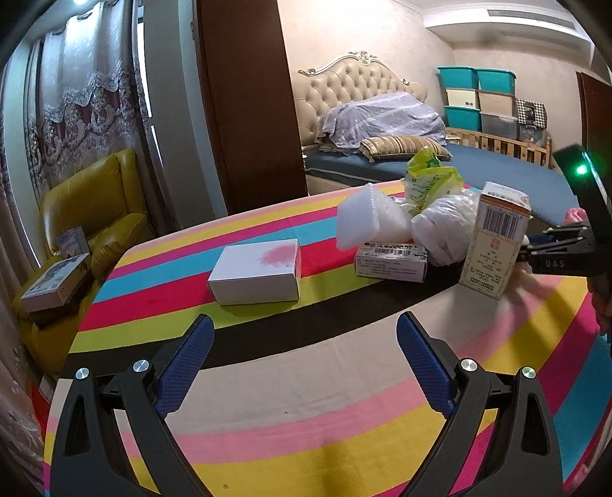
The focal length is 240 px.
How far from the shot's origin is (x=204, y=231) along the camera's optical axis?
42.9 centimetres

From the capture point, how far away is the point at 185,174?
1.30 metres

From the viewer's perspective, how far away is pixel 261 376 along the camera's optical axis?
0.539 ft

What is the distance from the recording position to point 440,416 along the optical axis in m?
0.11

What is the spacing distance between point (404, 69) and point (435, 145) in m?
1.90

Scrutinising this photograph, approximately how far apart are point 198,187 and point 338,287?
1407mm

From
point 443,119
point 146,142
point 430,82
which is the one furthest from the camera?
point 443,119

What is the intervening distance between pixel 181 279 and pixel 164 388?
0.882 ft

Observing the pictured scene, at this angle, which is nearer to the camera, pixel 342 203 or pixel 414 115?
pixel 342 203

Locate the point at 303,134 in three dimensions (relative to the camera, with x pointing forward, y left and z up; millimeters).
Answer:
(1844, 19, 965)

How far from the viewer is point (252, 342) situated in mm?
196

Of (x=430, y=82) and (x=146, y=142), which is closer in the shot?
(x=146, y=142)

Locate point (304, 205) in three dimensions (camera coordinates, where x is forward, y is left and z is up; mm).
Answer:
(460, 3, 84)

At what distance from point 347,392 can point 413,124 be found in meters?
2.09

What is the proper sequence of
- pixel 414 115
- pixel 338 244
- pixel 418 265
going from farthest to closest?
pixel 414 115, pixel 338 244, pixel 418 265

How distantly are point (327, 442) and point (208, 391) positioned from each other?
10.1cm

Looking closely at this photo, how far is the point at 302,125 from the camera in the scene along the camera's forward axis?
1.80 m

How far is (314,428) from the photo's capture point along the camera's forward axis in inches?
4.86

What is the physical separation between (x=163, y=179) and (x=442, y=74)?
3.77 meters

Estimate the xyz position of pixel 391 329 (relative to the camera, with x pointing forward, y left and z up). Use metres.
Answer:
(0.185, -0.073, -0.069)

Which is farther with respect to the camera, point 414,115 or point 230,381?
point 414,115

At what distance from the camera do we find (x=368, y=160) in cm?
137.6

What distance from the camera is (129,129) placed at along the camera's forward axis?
1.12 meters
